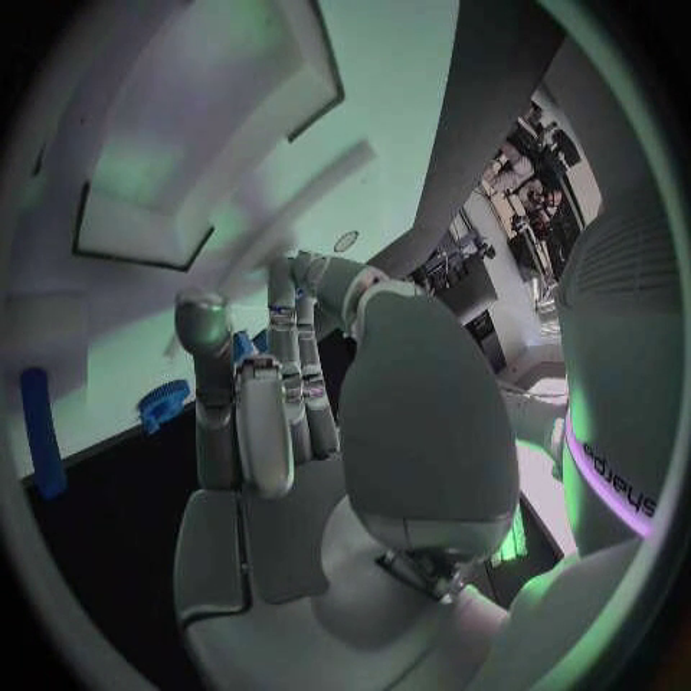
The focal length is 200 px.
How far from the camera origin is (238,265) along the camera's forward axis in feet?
0.311

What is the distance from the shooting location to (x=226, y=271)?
9.3 cm

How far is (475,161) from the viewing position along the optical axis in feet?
0.484

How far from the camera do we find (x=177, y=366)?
0.449 feet

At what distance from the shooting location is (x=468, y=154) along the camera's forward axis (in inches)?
5.05

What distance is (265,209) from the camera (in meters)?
0.076

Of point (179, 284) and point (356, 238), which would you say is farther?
point (356, 238)

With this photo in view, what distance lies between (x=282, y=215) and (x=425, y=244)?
1.181 ft

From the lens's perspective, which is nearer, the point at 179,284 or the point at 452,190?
the point at 179,284

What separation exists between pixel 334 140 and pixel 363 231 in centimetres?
8.7

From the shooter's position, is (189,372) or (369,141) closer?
(369,141)

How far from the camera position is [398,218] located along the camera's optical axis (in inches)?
6.69

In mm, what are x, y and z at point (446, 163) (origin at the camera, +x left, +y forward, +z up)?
(-93, 128, 127)

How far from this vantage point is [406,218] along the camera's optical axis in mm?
184

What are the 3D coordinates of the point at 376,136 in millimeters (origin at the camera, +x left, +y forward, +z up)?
(-17, 73, 81)

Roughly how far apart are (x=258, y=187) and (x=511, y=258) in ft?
10.954

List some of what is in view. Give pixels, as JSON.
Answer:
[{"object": "blue peg", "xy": [41, 434]}, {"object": "gear", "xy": [161, 408]}]

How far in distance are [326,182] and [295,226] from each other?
2.4 centimetres
